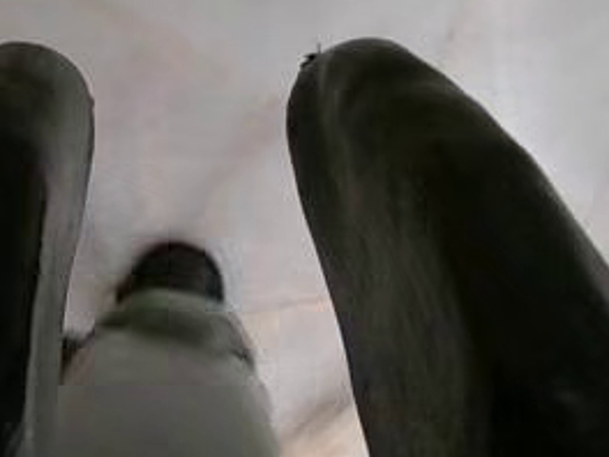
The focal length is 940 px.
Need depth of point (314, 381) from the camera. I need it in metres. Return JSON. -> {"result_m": 0.639}
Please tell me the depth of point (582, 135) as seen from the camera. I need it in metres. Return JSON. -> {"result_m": 0.661}
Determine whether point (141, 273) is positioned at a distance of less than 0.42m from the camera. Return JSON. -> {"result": false}
